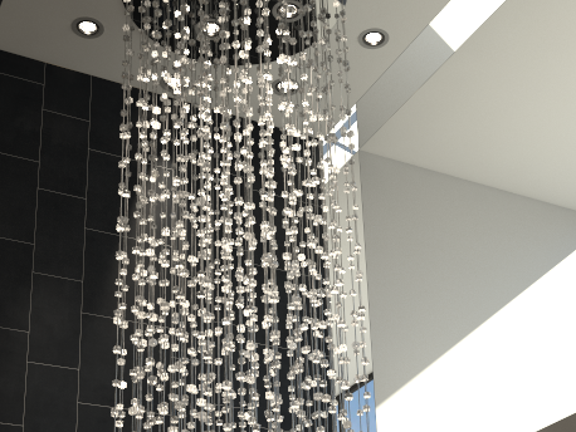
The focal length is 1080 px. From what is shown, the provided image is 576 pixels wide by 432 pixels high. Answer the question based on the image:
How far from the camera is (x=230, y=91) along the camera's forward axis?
22.4 feet

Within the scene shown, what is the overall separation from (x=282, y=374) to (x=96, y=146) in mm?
1828

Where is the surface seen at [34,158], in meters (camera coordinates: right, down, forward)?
(-1.51, -0.32, 6.67)

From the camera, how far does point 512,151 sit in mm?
8025

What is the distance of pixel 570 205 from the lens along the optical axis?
28.6 feet

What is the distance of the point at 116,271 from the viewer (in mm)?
6556

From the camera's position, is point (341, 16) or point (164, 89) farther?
point (164, 89)

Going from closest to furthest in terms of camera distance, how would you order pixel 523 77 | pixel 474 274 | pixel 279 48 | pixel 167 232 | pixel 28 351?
pixel 167 232
pixel 28 351
pixel 279 48
pixel 523 77
pixel 474 274

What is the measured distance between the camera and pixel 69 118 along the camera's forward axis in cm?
693

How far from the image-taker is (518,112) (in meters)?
7.62

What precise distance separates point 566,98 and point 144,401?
3.53 metres

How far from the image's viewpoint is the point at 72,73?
7.10m

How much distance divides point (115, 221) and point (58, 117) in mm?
744

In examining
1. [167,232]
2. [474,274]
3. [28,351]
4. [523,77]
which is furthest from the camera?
[474,274]

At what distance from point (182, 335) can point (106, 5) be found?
2.49 m

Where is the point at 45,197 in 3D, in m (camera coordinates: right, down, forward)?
(-1.43, -0.09, 6.58)

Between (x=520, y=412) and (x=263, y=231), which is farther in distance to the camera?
(x=520, y=412)

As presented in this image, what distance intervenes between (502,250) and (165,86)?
279 cm

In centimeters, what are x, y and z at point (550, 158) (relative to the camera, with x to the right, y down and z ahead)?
(194, -41, 813)

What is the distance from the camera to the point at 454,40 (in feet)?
22.8

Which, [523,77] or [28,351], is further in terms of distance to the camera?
[523,77]

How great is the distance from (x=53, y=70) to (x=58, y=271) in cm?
139

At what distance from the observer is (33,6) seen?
661 centimetres
